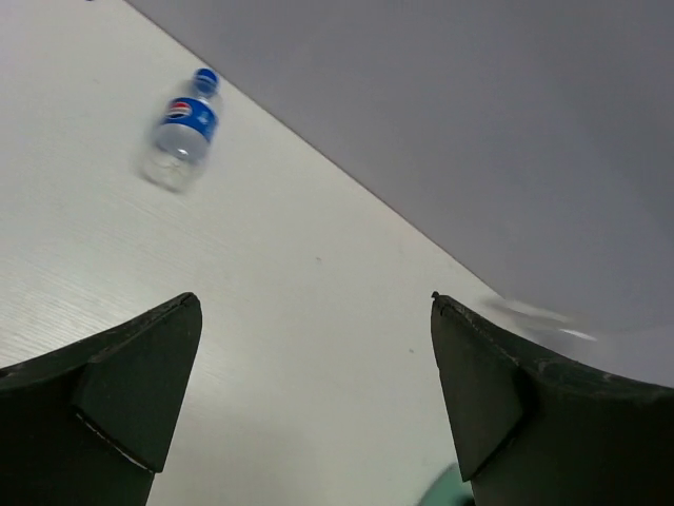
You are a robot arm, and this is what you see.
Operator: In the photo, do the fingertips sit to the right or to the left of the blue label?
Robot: right
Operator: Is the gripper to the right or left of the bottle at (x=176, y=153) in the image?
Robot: right
